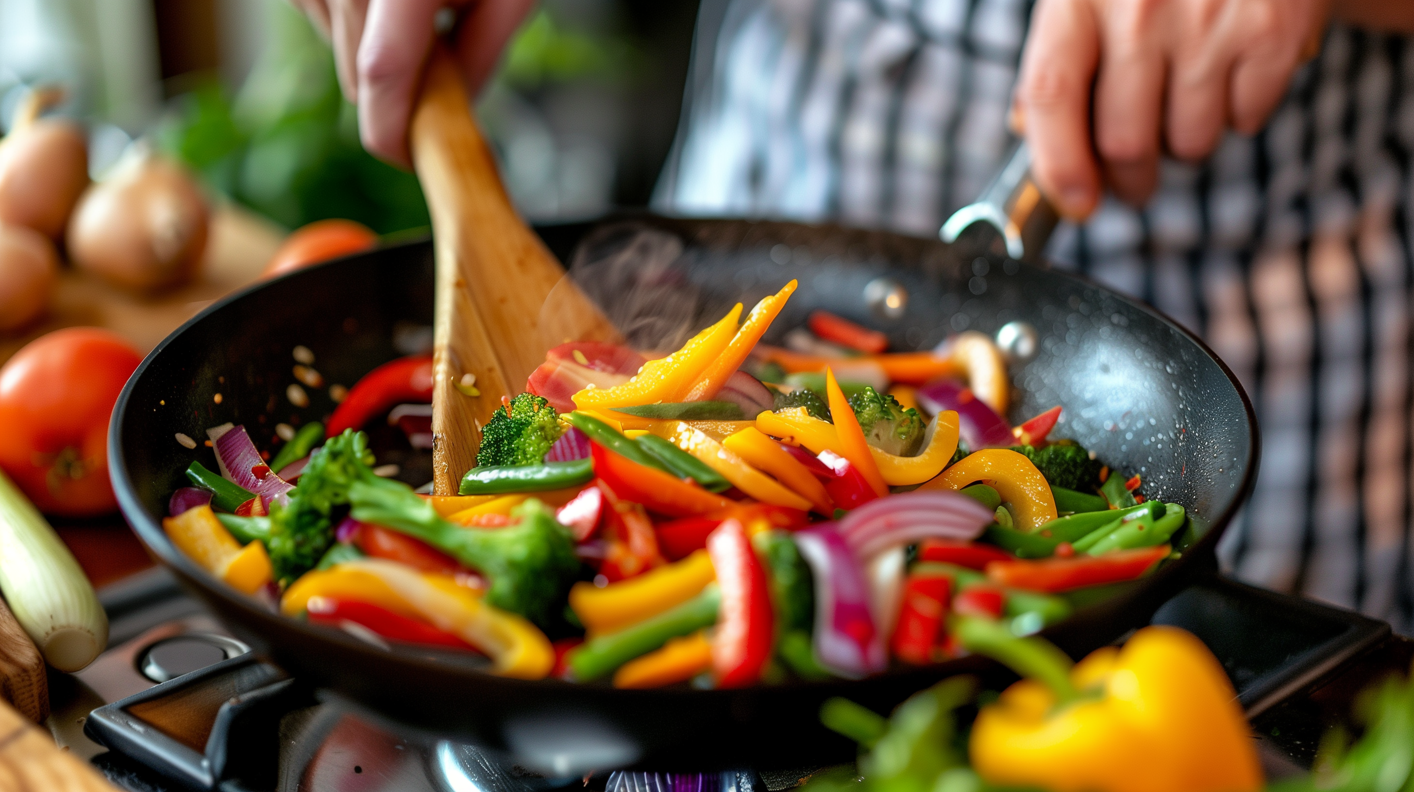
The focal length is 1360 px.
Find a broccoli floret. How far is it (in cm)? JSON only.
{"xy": [491, 552], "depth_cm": 31.3}
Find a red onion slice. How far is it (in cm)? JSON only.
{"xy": [912, 520], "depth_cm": 32.2}
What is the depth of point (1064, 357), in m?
0.482
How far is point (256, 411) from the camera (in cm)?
44.8
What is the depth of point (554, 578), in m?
0.308
